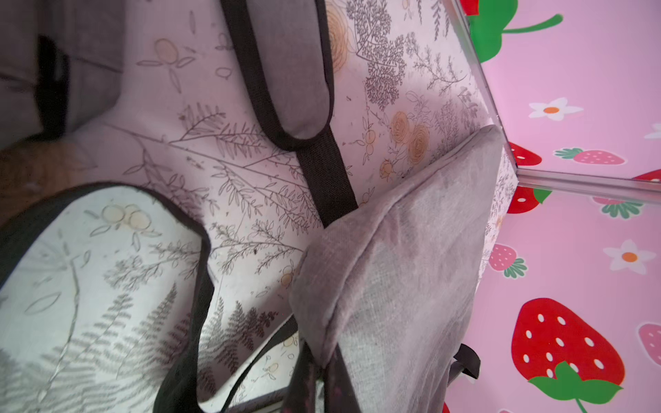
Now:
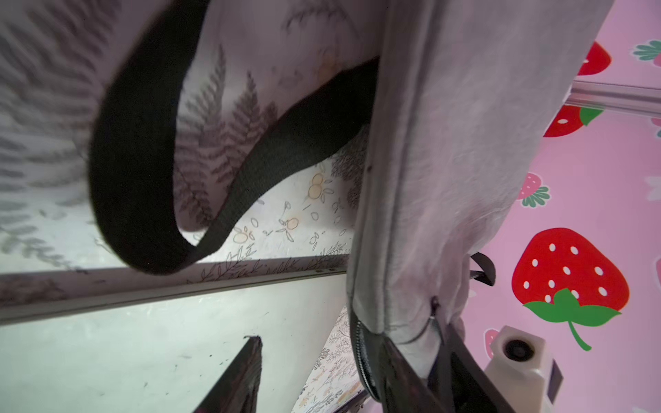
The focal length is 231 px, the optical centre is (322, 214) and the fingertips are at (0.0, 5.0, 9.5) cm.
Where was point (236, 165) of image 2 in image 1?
[230, 348]
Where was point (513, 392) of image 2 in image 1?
out of view
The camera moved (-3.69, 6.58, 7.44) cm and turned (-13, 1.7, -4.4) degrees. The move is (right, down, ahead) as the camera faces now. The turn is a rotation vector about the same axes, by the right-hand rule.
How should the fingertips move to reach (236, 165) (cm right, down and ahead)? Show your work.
In image 1: (230, 348)
Lens distortion: small, but non-square pixels can throw off triangulation
Estimated depth: about 10.4 cm
Right of the camera = (x - centre x) * depth / focal length = (236 - 322) * 10.4 / 231 = -3.9 cm
Down from the camera = (y - centre y) * depth / focal length = (165 - 214) * 10.4 / 231 = -2.2 cm
Offset = (right, down, depth) - fingertips = (-3.9, -2.2, 10.4) - (0.0, 5.0, 9.5) = (-3.9, -7.2, 0.9) cm
If I closed now, would that point be between the fingertips? no
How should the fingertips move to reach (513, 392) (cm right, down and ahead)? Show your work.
In image 1: out of view, so can't triangulate
Estimated depth: about 17.3 cm
Right of the camera: about 14.4 cm
Down from the camera: about 12.5 cm
Offset = (right, down, depth) - fingertips = (14.4, 12.5, 17.3) - (0.0, 5.0, 9.5) = (14.4, 7.5, 7.8) cm
If I closed now, would that point be between the fingertips? no
